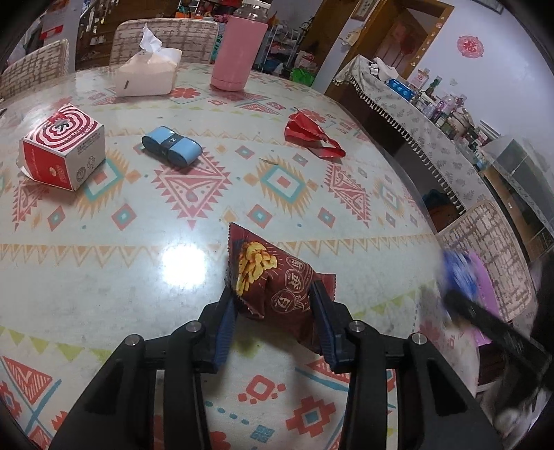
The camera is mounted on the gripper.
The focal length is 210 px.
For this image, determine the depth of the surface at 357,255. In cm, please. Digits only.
19.8
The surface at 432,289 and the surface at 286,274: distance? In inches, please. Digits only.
9.2
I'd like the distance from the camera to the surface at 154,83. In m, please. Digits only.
0.222
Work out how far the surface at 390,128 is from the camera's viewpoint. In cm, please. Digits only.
129.1
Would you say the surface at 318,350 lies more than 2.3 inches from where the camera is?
yes
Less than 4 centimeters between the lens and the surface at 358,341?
no
